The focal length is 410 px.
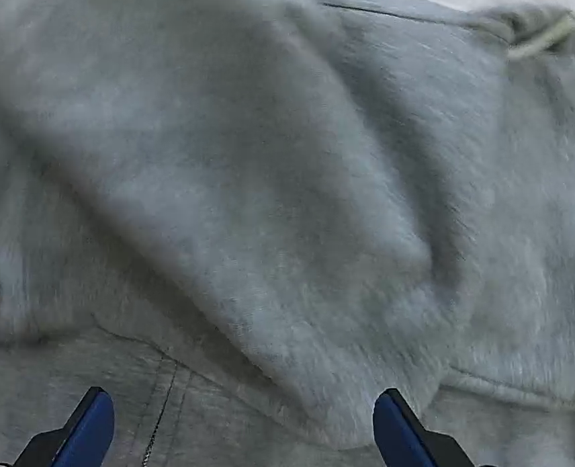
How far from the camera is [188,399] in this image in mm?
191

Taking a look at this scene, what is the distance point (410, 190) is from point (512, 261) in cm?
6.6

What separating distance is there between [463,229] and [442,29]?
0.12m

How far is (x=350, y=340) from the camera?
0.603 ft

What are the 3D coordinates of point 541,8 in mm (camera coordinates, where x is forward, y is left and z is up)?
(214, -178, 159)

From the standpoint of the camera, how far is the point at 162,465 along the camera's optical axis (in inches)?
7.30

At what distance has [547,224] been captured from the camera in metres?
0.19

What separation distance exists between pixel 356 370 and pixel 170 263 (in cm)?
10.0

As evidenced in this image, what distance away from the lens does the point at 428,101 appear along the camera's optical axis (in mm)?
193

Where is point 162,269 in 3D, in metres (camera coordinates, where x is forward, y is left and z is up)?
(0.188, 0.058, -0.016)

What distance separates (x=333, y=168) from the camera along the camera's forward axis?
0.19m

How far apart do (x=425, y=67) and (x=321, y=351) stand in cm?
15.3

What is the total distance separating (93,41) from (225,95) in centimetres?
8.8

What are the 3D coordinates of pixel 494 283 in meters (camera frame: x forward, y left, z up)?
(0.188, -0.104, -0.022)

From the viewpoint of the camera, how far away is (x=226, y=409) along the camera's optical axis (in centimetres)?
18.9

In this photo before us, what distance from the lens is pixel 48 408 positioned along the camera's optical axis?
0.19 metres

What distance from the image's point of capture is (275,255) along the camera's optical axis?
190 mm

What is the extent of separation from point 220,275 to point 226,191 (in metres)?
0.04
